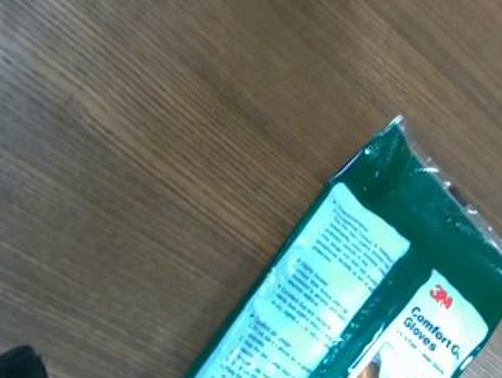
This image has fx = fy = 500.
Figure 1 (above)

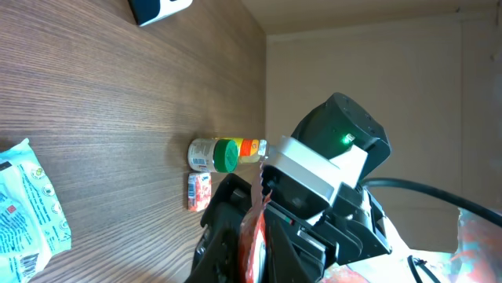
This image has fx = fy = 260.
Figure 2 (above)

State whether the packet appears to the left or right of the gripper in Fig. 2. left
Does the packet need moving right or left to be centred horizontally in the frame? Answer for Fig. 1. left
